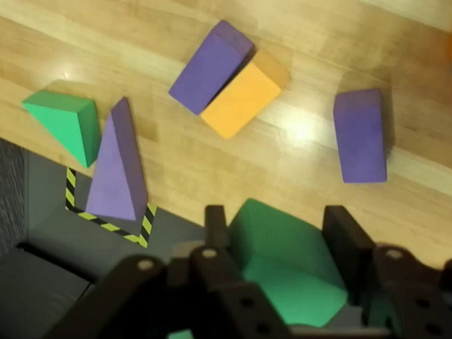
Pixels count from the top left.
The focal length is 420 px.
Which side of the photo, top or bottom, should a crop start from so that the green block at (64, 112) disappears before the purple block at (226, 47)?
Bottom
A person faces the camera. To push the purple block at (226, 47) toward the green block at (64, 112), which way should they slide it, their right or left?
Right
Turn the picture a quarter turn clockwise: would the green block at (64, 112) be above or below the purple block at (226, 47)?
Above
